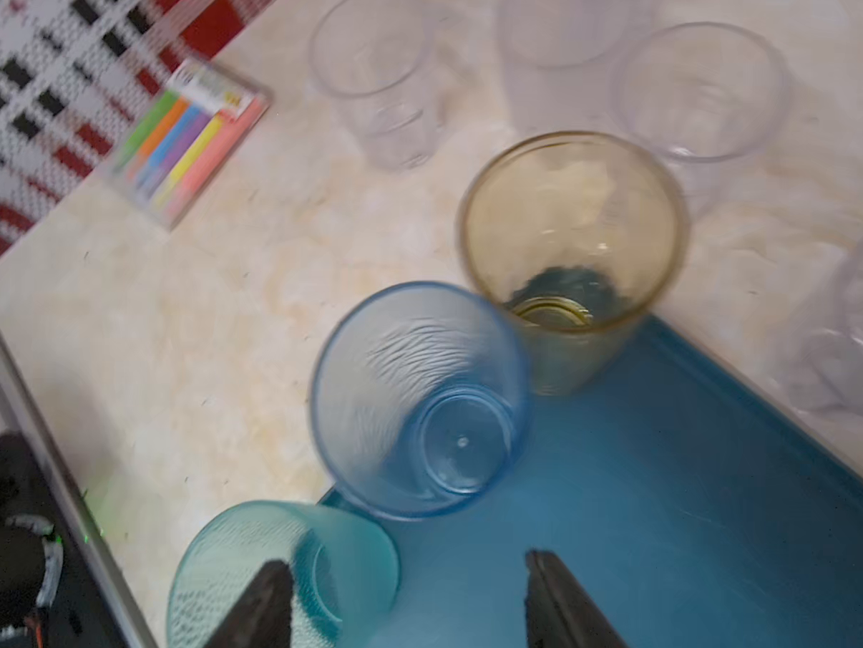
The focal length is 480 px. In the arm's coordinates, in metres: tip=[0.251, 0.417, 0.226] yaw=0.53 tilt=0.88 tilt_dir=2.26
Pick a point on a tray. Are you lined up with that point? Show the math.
Tray: pixel (807, 620)
Spot straight below the gripper: (474, 564)
Offset right in the picture ≈ 0.167 m
Offset up in the picture ≈ -0.022 m
Picture right, in the arm's axes = (cos(yaw), sin(yaw)) = (cos(0.53), sin(0.53)) = (0.863, 0.506)
Picture up, in the arm's axes = (-sin(yaw), cos(yaw)) = (-0.506, 0.863)
Move = offset right * picture right + offset up * picture up = 0.167 * (0.863, 0.506) + (-0.022) * (-0.506, 0.863) = (0.155, 0.066) m
Goal = tip + move = (0.251, 0.417) + (0.155, 0.066) = (0.406, 0.483) m
Length of the move = sqrt(0.155^2 + 0.066^2) = 0.168 m
Lined up (within 0.02 m)? 0.168 >= 0.02, so no
